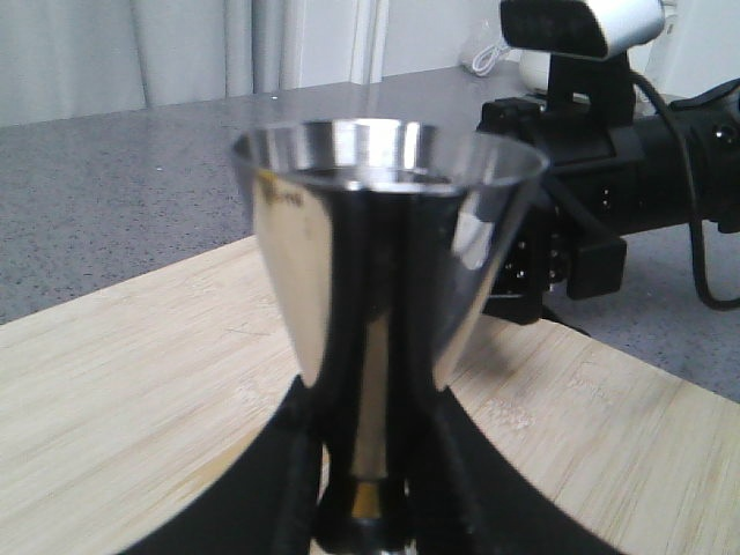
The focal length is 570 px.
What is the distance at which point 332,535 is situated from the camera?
0.099 metres

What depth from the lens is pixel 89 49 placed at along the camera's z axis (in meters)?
0.564

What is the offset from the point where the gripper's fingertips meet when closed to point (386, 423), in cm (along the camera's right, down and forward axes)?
(0.3, -0.6, -2.5)

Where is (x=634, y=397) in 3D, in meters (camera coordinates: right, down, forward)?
(0.119, 0.065, 0.259)

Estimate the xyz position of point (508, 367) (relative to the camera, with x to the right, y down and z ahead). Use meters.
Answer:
(0.064, 0.053, 0.267)

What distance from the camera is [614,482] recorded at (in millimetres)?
214

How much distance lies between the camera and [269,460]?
0.263 feet

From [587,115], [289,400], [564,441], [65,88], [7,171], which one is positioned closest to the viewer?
[289,400]

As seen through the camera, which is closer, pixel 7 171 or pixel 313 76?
pixel 7 171

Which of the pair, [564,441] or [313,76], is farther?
[313,76]

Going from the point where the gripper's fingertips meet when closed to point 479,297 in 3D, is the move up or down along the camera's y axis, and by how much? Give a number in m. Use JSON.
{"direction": "up", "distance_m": 0.027}

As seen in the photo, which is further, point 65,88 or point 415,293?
point 65,88

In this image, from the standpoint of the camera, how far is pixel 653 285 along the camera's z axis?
1.314 feet

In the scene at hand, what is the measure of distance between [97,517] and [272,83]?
2.237 feet

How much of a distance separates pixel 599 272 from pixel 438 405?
0.425ft

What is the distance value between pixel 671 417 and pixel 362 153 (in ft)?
0.698

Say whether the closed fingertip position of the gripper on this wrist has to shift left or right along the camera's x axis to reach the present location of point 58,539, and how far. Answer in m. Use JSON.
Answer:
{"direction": "left", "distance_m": 0.092}

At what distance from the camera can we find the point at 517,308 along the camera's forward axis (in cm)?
21.6

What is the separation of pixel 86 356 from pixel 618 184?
239mm

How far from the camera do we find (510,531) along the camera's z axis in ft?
0.217

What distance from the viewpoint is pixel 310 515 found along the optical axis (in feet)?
0.234

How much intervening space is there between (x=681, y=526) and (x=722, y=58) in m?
1.016

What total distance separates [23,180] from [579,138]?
39.3cm

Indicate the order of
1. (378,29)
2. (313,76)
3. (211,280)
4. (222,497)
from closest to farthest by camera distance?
1. (222,497)
2. (211,280)
3. (313,76)
4. (378,29)

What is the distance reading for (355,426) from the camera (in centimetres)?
9.1

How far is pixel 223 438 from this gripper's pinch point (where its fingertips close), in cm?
11.5

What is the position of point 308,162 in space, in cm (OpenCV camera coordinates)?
(-1.2, -1.7, 10.7)
